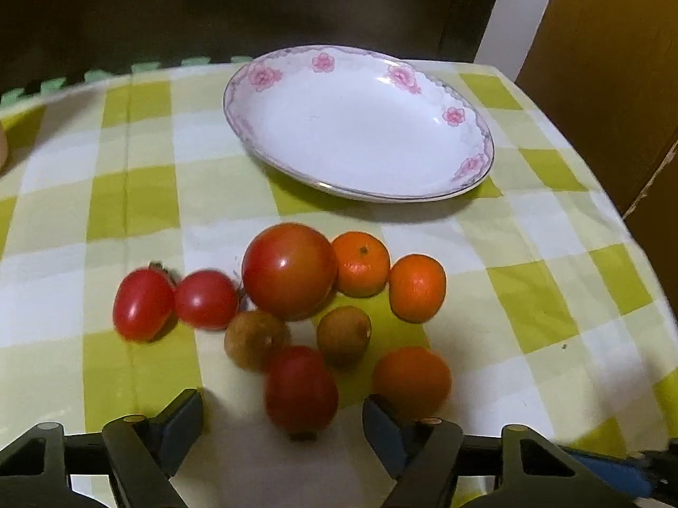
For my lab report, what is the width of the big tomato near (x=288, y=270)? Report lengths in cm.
around 4.0 centimetres
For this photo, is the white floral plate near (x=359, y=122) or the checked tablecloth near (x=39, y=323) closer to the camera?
the checked tablecloth
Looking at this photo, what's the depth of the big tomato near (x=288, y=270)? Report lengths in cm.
around 16.2 centimetres
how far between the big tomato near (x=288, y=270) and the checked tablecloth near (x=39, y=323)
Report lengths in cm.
around 12.8 centimetres
